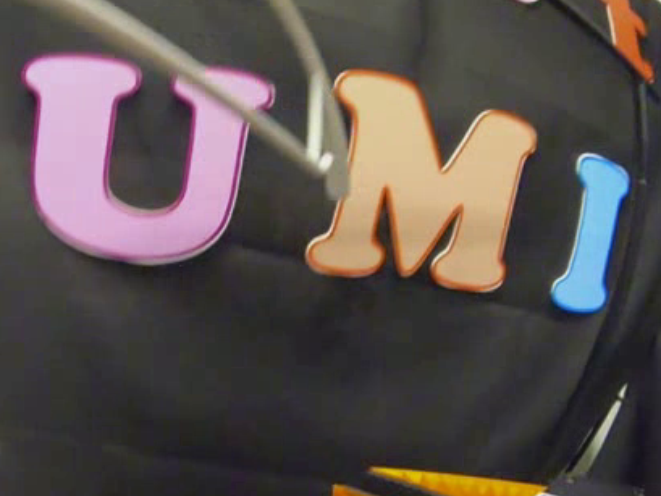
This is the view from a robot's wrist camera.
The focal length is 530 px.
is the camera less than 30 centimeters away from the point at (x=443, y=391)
no
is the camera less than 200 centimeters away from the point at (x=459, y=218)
yes
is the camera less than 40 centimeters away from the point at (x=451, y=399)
no
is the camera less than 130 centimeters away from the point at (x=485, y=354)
yes
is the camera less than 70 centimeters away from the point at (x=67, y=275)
yes
